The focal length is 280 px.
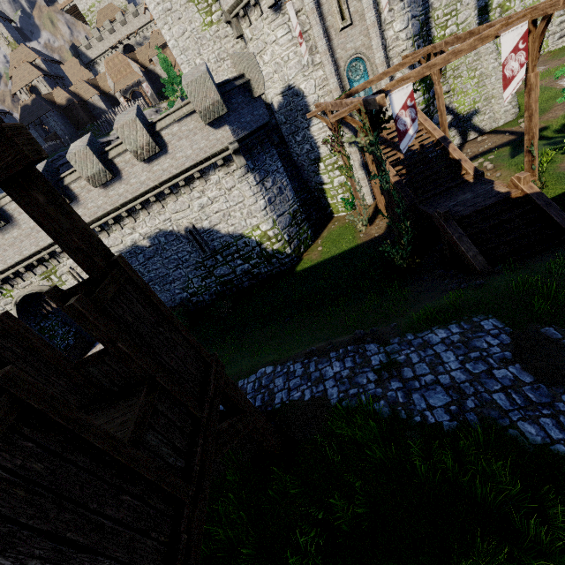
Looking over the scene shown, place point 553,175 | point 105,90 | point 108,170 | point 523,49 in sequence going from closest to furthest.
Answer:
point 523,49
point 553,175
point 108,170
point 105,90

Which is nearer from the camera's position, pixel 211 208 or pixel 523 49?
pixel 523 49

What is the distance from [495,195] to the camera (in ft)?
37.3

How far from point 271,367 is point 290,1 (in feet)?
63.0

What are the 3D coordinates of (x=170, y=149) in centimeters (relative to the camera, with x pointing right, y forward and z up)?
(-590, 1492, 702)

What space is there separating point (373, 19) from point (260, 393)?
20326mm

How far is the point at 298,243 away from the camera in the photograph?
19.7 meters

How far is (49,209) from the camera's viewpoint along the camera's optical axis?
10.1 ft

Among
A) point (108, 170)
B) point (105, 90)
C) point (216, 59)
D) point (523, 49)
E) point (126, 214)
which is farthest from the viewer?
point (105, 90)

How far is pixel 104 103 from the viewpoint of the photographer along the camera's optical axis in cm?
5212

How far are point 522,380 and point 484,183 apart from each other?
33.8 ft

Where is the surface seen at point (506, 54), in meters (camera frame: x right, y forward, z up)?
(7.35, 9.28, 7.50)

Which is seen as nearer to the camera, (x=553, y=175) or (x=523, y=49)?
(x=523, y=49)

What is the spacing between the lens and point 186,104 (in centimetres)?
1398

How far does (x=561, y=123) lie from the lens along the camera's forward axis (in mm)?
17578

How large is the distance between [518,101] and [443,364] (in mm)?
27005

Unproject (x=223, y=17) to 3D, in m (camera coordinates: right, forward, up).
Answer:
(-3.54, 17.03, 15.99)

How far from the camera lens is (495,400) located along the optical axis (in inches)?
207

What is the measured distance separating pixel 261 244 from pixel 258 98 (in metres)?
8.25

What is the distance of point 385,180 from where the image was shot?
11414 mm

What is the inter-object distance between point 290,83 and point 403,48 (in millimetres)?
6964

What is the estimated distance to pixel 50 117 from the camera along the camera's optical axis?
4722 cm

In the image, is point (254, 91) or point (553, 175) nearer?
point (553, 175)
